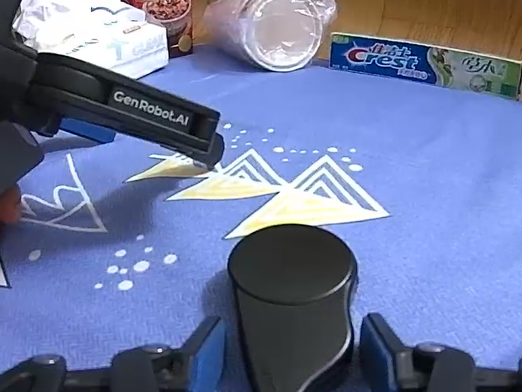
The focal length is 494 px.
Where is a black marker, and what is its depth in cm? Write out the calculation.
Location: (295, 304)
Opposite edges: (241, 344), (352, 325)
Size in pixels = sqrt((352 - 241)^2 + (344 - 325)^2) = 113 px
Physical size: about 3.2 cm
Depth = focal length * physical size / size in pixels = 494 * 3.2 / 113 = 14.0 cm
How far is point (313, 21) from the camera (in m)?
0.482
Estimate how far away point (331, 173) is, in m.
0.275
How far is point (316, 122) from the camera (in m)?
0.348
